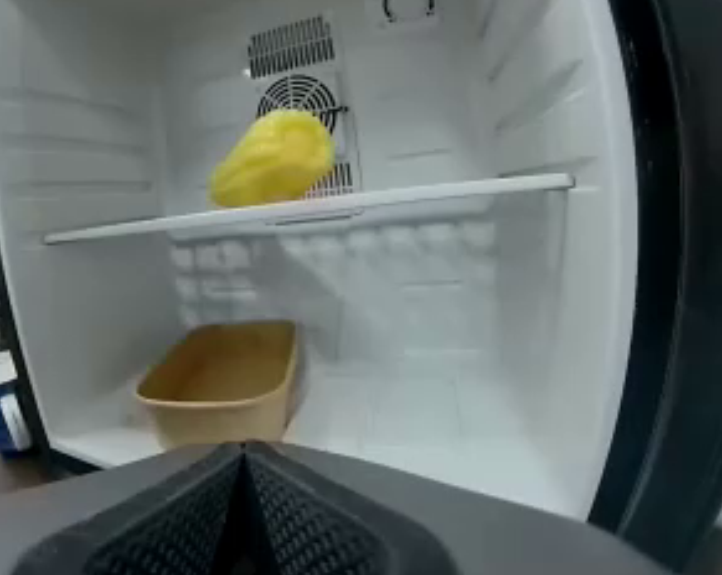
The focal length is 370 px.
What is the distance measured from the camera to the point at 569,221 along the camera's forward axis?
0.624ft

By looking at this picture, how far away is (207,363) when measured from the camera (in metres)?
0.37

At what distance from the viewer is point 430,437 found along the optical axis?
0.908 feet

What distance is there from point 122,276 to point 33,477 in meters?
0.23

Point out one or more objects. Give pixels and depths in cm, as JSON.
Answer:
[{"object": "corn", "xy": [274, 157], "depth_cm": 19.2}]

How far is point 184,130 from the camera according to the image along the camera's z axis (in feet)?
1.23

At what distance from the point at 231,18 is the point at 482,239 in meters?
0.35

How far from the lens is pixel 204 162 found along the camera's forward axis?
37.9 centimetres

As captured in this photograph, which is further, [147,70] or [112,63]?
[147,70]

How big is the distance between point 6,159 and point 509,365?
45.3 centimetres

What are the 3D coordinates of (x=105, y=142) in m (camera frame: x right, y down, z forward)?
(-0.253, -0.148, 0.301)

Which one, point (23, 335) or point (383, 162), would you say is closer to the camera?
point (23, 335)

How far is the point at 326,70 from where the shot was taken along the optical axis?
34.0cm

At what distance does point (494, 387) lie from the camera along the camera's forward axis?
330 mm

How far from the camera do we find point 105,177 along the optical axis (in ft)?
1.00

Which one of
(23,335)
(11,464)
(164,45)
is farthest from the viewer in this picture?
(164,45)

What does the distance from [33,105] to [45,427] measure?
0.944 ft

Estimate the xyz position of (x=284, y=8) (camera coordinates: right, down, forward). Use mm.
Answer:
(-65, -294, 328)
